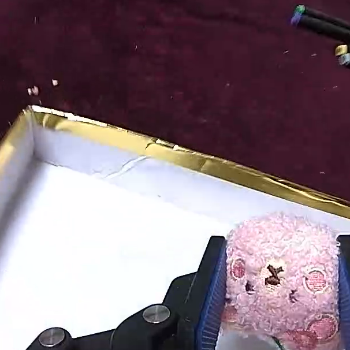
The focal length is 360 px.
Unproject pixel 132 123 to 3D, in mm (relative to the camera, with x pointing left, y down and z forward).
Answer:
(30, -34, 238)

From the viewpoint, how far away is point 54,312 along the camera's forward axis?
0.522 ft

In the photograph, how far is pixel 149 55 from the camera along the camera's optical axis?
27.8 centimetres

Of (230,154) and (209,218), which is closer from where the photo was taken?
(209,218)

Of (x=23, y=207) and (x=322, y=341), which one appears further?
(x=23, y=207)

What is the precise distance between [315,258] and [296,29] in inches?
13.13

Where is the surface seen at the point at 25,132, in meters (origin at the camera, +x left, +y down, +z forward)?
(0.084, -0.022, 0.182)

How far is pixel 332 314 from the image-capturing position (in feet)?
0.31

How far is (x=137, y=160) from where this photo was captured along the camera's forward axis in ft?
0.64

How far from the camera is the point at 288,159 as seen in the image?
25.0 cm

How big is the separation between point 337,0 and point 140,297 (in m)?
0.49

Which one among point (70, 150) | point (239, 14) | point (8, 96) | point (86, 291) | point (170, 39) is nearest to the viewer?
point (86, 291)

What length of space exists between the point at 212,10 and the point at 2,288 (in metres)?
0.31

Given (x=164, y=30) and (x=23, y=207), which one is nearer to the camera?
(x=23, y=207)

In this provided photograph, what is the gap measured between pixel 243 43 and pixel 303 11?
12.0 centimetres

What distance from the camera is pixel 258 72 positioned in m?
0.30

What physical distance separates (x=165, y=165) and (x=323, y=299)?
11.8cm

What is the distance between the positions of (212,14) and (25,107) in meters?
0.21

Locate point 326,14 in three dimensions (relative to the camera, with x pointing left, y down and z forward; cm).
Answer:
(-17.9, -20.1, 37.6)

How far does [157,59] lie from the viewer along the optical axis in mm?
279

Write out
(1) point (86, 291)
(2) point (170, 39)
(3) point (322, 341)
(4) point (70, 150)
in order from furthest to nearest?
(2) point (170, 39), (4) point (70, 150), (1) point (86, 291), (3) point (322, 341)

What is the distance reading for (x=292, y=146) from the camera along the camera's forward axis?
25.7 centimetres

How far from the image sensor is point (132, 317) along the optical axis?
82mm
